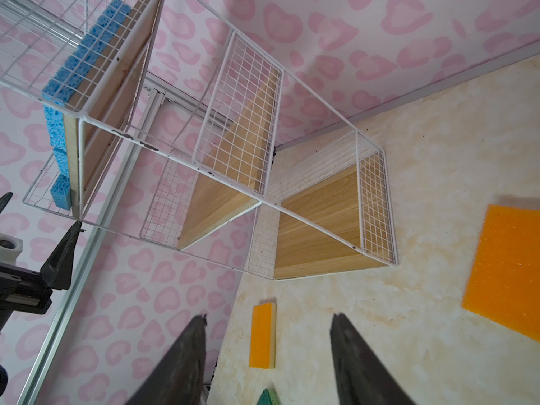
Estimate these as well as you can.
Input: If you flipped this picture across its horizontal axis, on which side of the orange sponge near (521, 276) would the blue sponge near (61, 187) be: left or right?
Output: left
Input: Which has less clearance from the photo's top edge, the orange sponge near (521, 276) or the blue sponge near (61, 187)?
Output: the blue sponge
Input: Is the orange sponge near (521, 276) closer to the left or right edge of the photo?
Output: right
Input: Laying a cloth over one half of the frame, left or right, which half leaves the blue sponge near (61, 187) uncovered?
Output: right
